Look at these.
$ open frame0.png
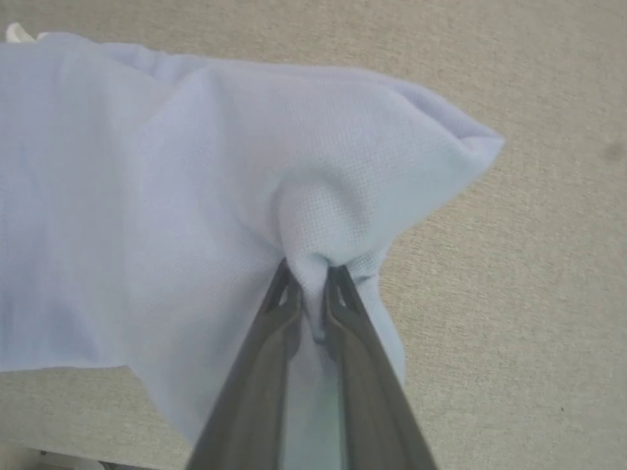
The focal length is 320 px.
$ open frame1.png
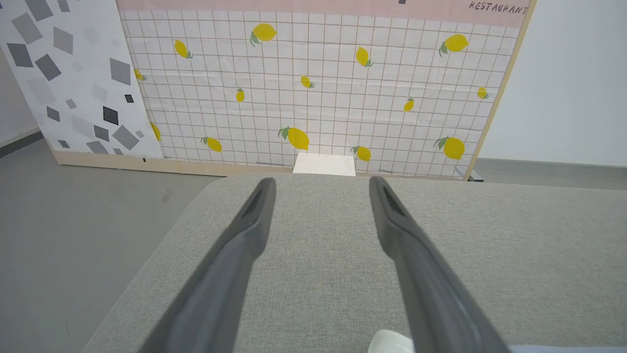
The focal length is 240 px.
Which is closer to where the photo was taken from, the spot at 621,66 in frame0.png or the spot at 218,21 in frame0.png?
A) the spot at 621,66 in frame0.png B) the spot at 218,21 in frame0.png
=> B)
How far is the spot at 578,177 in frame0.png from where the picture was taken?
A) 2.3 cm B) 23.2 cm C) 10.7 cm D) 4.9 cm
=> B)
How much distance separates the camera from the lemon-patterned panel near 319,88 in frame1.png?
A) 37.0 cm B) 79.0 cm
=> B)
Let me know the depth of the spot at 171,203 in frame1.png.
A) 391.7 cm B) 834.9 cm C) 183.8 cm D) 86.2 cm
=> D)
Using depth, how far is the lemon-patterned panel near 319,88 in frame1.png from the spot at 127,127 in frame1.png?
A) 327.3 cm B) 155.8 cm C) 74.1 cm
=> C)
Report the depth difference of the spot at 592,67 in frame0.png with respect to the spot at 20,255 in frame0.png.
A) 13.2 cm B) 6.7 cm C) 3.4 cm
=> B)
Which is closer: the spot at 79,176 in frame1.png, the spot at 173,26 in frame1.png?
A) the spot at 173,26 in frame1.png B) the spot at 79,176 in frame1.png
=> A)
